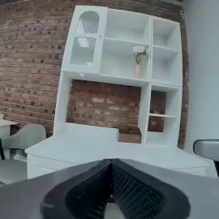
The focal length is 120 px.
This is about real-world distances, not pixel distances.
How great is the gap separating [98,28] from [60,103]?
0.684 m

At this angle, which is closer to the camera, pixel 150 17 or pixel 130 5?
pixel 150 17

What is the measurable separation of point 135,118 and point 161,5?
1.508 metres

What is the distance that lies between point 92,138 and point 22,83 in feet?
3.235

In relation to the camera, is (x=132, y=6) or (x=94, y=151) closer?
(x=94, y=151)

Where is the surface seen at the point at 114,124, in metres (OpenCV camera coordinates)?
(0.051, 0.146, 1.186)

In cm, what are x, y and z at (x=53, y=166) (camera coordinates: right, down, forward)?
(-26.8, 27.9, 53.6)

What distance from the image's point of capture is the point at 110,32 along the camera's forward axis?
107.6 centimetres

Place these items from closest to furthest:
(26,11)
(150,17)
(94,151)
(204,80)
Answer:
(94,151)
(150,17)
(204,80)
(26,11)

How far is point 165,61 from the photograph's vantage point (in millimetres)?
1118

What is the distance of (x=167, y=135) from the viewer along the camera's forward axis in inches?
41.37

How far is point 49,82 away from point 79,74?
0.452 metres

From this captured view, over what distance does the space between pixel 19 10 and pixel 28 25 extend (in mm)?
399

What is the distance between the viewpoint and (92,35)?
86.1cm

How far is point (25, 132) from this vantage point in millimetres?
1038

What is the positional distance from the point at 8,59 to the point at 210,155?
1.821m

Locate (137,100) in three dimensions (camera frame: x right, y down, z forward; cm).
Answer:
(27.6, -8.2, 118.8)

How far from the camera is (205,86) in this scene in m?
1.020

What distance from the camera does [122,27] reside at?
1061 mm

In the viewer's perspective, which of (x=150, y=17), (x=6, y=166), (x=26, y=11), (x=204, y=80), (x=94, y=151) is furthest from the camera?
(x=26, y=11)

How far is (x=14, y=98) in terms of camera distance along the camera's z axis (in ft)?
3.822

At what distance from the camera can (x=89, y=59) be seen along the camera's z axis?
2.869 feet

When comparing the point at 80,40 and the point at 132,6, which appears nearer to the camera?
the point at 80,40
